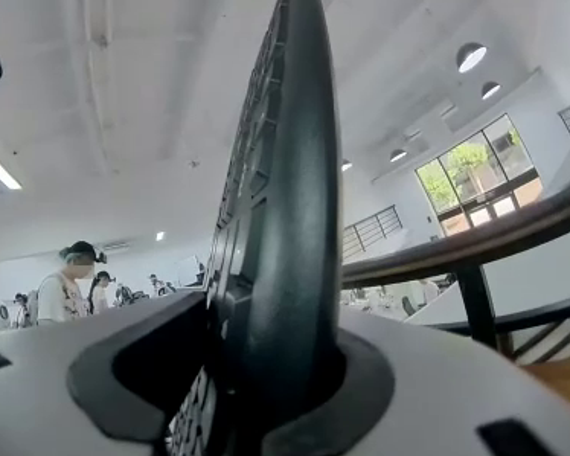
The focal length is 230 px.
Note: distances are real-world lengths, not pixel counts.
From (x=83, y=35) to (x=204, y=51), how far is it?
145.1 cm

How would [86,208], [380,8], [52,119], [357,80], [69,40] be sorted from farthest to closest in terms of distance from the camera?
[357,80] → [86,208] → [380,8] → [52,119] → [69,40]

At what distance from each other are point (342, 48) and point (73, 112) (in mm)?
4121

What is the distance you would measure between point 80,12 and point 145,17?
0.66 meters

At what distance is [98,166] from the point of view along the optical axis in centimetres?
311.3

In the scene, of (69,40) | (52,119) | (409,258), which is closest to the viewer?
(409,258)

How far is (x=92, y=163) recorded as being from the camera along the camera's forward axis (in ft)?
9.69

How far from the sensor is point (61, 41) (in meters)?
1.06

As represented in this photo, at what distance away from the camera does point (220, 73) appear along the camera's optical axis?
2.66m

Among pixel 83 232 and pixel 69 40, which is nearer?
pixel 69 40

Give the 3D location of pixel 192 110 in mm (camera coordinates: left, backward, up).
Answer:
(1404, -3078, 1821)

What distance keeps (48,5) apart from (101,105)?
145.8 cm

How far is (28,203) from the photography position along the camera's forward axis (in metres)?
2.65

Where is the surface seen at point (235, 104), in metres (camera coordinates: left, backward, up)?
(0.779, -3.434, 2.064)

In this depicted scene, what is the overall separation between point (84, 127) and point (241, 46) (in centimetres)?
247.9

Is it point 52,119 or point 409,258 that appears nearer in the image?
point 409,258

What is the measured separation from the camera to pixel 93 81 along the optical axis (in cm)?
167.7

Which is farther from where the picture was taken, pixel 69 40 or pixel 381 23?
pixel 381 23

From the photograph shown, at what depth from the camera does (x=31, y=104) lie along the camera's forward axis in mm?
1383

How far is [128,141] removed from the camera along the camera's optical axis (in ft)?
9.70

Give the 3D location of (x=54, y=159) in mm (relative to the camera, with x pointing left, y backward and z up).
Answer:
(3523, -2340, 909)

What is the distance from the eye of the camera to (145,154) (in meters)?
3.54

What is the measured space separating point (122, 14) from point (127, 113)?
4.808 ft
